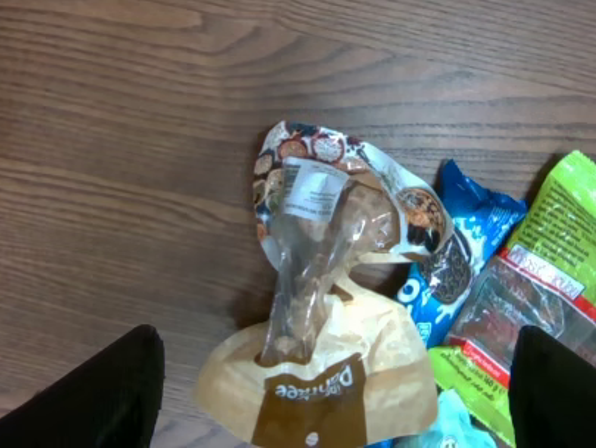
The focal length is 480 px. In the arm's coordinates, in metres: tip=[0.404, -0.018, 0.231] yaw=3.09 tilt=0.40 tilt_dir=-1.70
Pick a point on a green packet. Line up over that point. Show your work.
Green packet: at (587, 276)
Where the gripper would land: (317, 225)
Gap right in the image: about 0.171 m
Gap up in the image: about -0.032 m
Image right, in the arm's axes = (cos(yaw), sin(yaw)) = (cos(3.09), sin(3.09)) = (-0.999, 0.052)
Image up, in the arm's axes = (-sin(yaw), cos(yaw)) = (-0.052, -0.999)
Move = gap right * image right + gap up * image up = 0.171 * (-0.999, 0.052) + (-0.032) * (-0.052, -0.999) = (-0.169, 0.041) m
New position = tip + move = (0.404, -0.018) + (-0.169, 0.041) = (0.235, 0.023) m
Length of the move = sqrt((-0.169)^2 + 0.041^2) = 0.174 m
Lined up before moving (within 0.02 m)? 0.174 >= 0.02, so no
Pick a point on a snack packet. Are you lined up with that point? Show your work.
Snack packet: at (317, 380)
Where the gripper would land: (317, 225)
Gap right in the image: about 0.001 m
Gap up in the image: about -0.096 m
Image right, in the arm's axes = (cos(yaw), sin(yaw)) = (cos(3.09), sin(3.09)) = (-0.999, 0.052)
Image up, in the arm's axes = (-sin(yaw), cos(yaw)) = (-0.052, -0.999)
Move = gap right * image right + gap up * image up = 0.001 * (-0.999, 0.052) + (-0.096) * (-0.052, -0.999) = (0.004, 0.096) m
New position = tip + move = (0.404, -0.018) + (0.004, 0.096) = (0.408, 0.078) m
Length of the move = sqrt(0.004^2 + 0.096^2) = 0.096 m
Lined up (within 0.02 m)? 0.096 >= 0.02, so no
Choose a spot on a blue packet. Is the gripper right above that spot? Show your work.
Blue packet: at (486, 212)
Where the gripper would land: (317, 225)
Gap right in the image: about 0.106 m
Gap up in the image: about 0.006 m
Image right, in the arm's axes = (cos(yaw), sin(yaw)) = (cos(3.09), sin(3.09)) = (-0.999, 0.052)
Image up, in the arm's axes = (-sin(yaw), cos(yaw)) = (-0.052, -0.999)
Move = gap right * image right + gap up * image up = 0.106 * (-0.999, 0.052) + 0.006 * (-0.052, -0.999) = (-0.106, 0.000) m
New position = tip + move = (0.404, -0.018) + (-0.106, 0.000) = (0.298, -0.018) m
Length of the move = sqrt((-0.106)^2 + 0.000^2) = 0.106 m
Lined up (within 0.02 m)? 0.106 >= 0.02, so no
